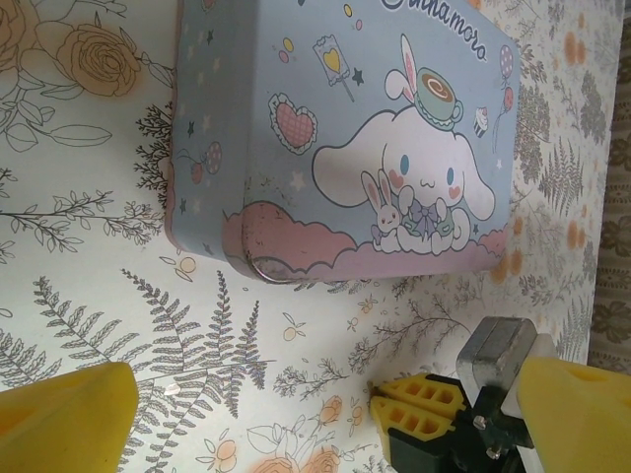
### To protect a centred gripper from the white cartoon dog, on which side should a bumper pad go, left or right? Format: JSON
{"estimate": "right"}

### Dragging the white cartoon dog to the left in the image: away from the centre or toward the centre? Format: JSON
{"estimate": "toward the centre"}

